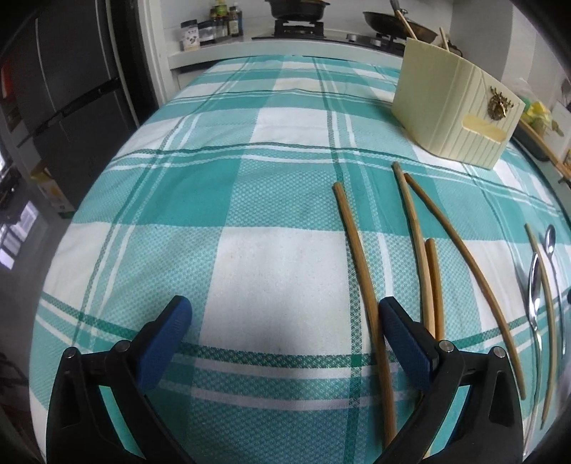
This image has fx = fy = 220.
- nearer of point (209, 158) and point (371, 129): point (209, 158)
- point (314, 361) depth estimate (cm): 9
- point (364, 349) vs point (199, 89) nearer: point (364, 349)
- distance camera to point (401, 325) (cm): 8
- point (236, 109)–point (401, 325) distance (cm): 27
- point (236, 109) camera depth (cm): 24
